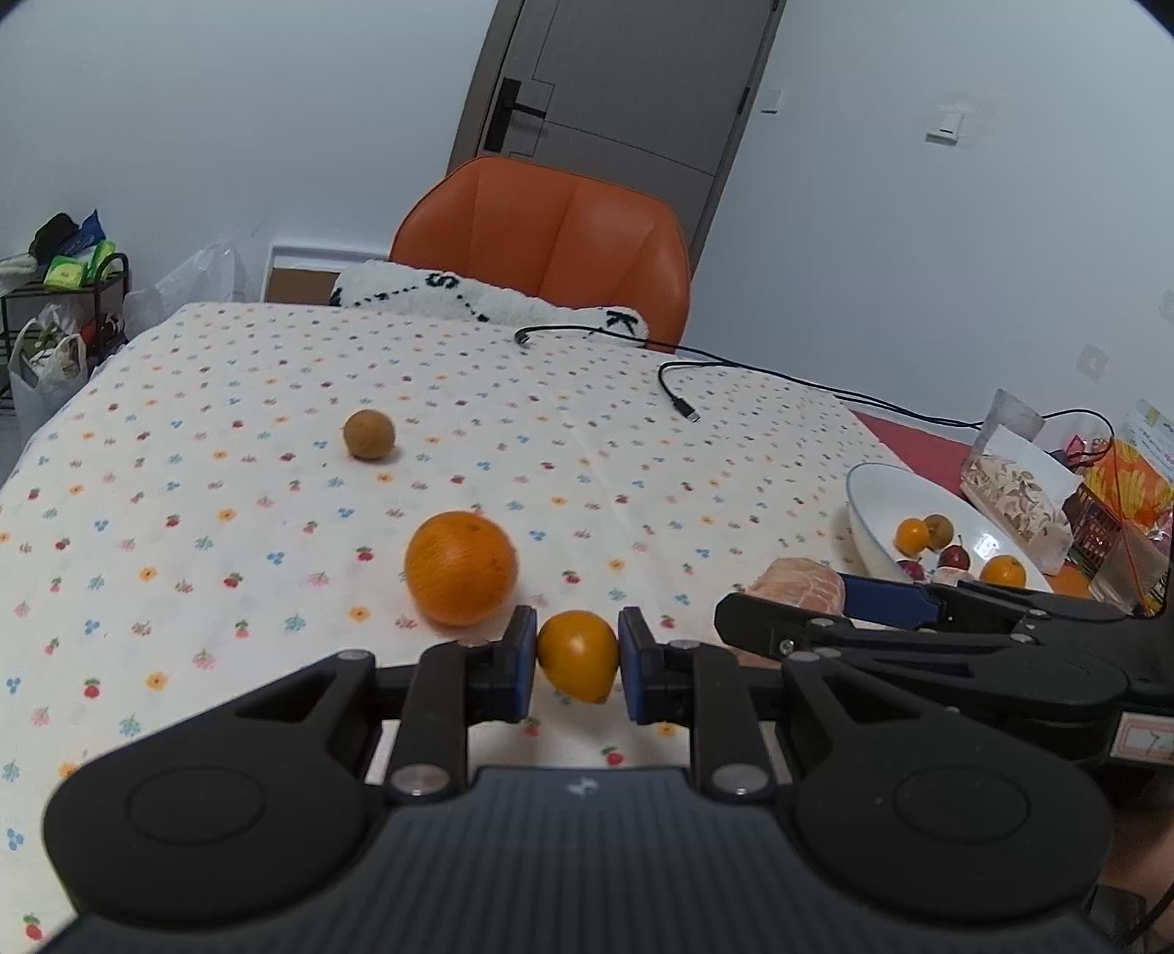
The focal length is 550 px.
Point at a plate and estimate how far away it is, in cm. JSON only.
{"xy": [874, 500], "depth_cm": 34.6}
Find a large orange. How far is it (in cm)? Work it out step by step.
Pixel: (461, 567)
Opposite edges: (431, 517), (489, 619)
Span in the image = √((489 − 431)² + (619 − 517)²) = 117 px
Actual span ≈ 4.1 cm
Distance from the camera = focal length × actual span ÷ span in the image = 550 × 4.1 ÷ 117 = 19.3 cm
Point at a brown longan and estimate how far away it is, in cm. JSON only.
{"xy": [369, 435], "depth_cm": 25.5}
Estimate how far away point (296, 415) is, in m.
0.277
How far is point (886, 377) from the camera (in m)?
1.056
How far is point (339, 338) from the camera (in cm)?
37.9
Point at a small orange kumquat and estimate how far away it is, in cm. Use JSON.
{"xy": [578, 655], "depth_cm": 13.1}
